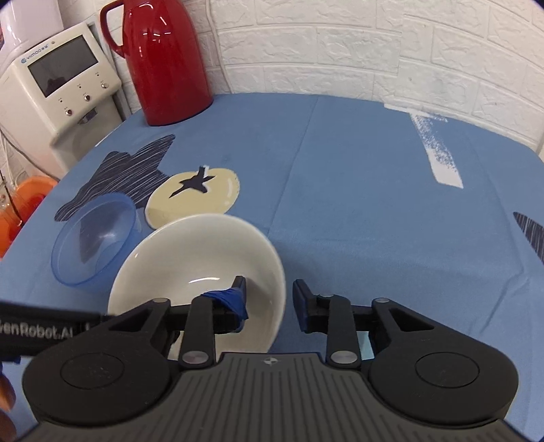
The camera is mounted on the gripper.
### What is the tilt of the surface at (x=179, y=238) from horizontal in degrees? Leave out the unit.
68

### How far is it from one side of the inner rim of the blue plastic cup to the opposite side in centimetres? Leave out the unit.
9.8

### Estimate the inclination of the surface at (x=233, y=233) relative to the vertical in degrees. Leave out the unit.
21

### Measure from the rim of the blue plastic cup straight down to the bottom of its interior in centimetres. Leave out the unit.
4.5

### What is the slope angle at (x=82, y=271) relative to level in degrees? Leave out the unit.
77

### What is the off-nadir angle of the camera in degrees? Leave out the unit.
41

